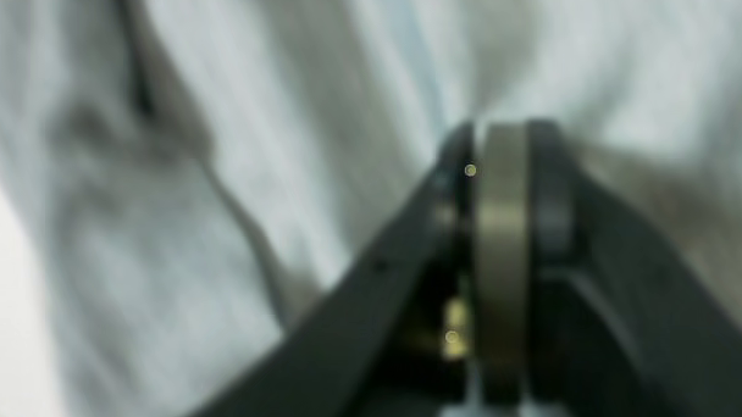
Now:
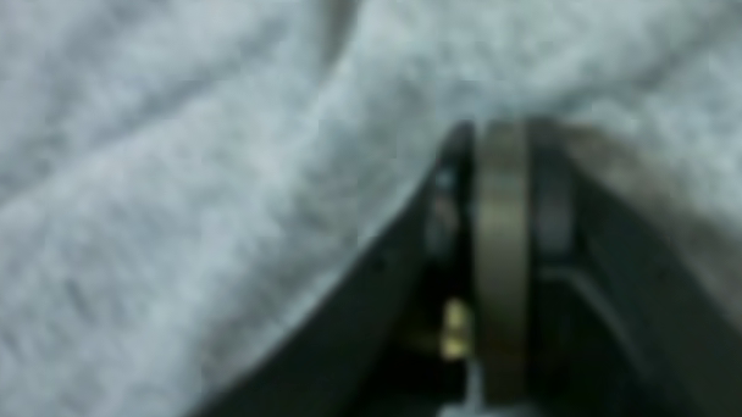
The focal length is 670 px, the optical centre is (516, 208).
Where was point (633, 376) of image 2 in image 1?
on the gripper
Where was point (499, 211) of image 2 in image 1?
moved
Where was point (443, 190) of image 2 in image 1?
on the gripper
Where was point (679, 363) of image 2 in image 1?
on the gripper
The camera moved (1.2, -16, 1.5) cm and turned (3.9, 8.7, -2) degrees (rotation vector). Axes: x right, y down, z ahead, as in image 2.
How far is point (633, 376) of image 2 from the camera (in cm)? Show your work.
Match in image 1: it moves with the camera, so can't triangulate
Estimated depth ~ 7.2 cm
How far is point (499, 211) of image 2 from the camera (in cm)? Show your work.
Match in image 1: it moved, so can't triangulate
Estimated depth ~ 9.1 cm
